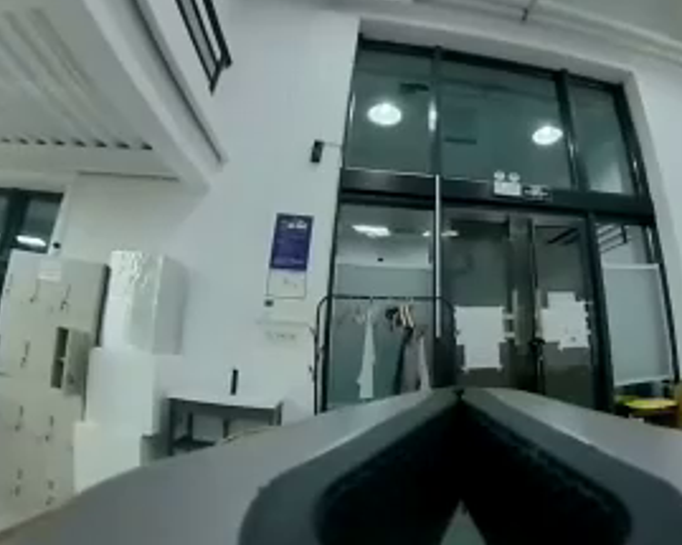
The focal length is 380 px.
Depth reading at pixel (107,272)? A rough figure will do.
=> 9 ft
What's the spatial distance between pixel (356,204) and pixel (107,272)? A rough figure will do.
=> 7 ft
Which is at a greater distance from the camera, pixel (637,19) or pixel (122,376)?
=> pixel (637,19)
